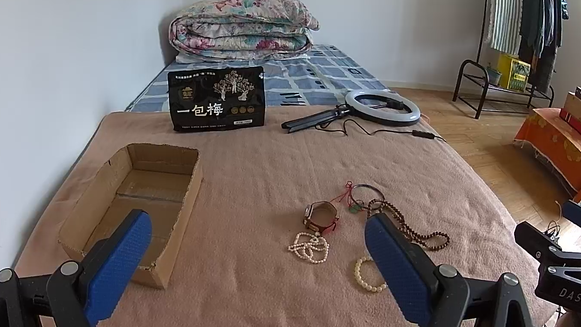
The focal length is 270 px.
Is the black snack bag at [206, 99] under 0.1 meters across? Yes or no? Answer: no
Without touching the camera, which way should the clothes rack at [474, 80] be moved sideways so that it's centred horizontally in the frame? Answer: left
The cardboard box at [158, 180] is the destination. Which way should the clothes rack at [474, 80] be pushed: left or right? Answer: left
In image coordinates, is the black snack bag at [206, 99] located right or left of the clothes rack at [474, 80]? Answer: left
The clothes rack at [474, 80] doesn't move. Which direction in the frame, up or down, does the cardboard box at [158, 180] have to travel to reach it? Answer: up
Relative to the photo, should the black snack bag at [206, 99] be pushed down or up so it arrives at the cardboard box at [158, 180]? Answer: down
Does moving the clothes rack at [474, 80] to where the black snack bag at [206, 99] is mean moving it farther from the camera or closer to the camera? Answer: closer
